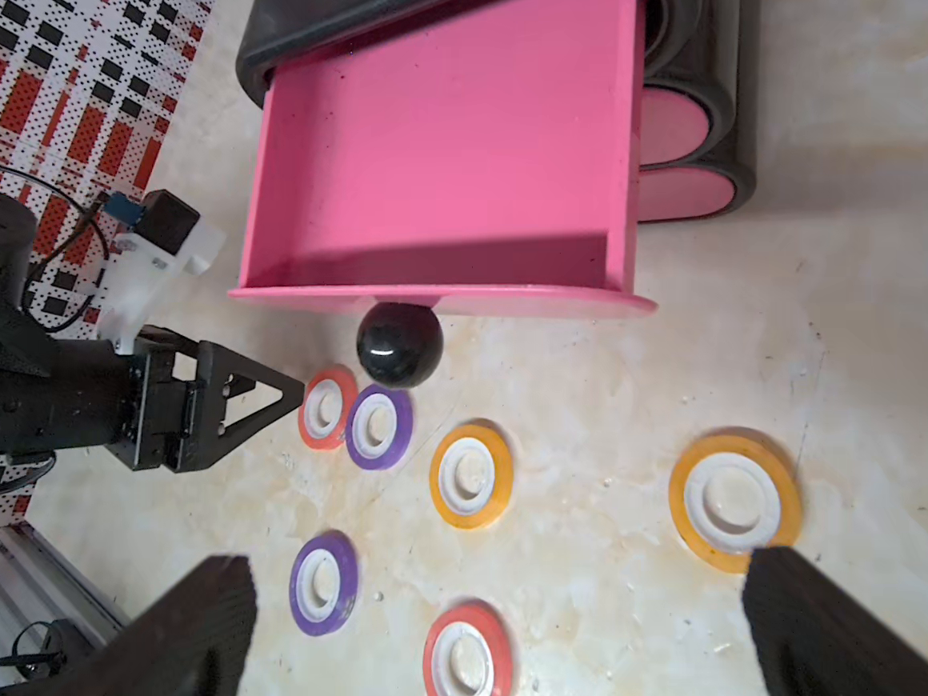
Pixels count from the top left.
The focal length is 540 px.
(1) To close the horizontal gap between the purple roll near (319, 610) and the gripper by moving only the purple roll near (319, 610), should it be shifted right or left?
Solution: Right.
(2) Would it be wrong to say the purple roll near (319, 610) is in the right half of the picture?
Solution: Yes.
